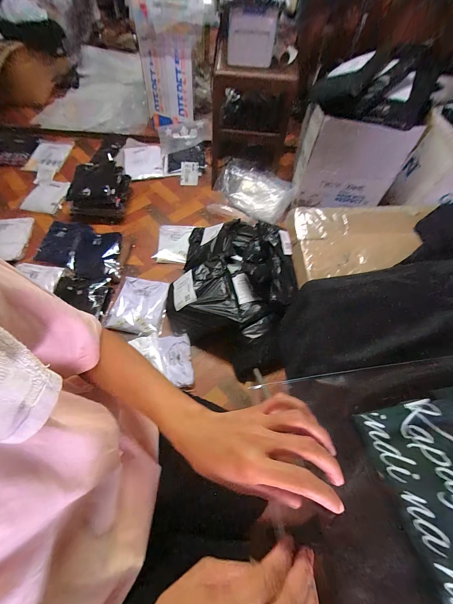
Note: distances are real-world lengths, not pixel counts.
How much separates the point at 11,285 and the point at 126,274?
107.6 centimetres

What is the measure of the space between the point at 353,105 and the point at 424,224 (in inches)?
38.50

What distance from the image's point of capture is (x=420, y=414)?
0.255m

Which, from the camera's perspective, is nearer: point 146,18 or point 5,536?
point 5,536

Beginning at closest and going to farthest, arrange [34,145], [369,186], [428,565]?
1. [428,565]
2. [369,186]
3. [34,145]

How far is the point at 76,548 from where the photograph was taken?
23.0cm

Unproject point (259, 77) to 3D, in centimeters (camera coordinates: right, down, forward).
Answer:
(13.1, -93.7, 110.3)

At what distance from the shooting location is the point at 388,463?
0.778 ft

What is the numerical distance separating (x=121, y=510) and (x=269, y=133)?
1716 millimetres

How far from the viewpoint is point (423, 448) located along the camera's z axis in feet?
0.785

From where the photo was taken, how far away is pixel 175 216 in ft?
4.877

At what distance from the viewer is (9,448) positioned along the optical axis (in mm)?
161

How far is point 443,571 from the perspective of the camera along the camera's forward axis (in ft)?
0.642

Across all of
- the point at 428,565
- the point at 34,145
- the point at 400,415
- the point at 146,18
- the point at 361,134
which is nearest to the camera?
the point at 428,565

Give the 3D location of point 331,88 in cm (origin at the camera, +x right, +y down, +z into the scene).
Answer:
(44.9, -92.5, 116.4)

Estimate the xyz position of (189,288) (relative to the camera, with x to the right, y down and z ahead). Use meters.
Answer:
(-0.148, -0.049, 0.966)

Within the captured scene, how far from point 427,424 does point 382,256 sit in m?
0.232

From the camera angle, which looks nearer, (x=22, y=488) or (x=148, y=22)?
(x=22, y=488)

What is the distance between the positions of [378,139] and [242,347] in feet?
3.525

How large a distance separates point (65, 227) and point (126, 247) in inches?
16.43

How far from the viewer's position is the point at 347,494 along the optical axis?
235mm

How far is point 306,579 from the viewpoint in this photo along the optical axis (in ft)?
0.607

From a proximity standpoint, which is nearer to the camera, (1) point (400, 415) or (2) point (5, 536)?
(2) point (5, 536)
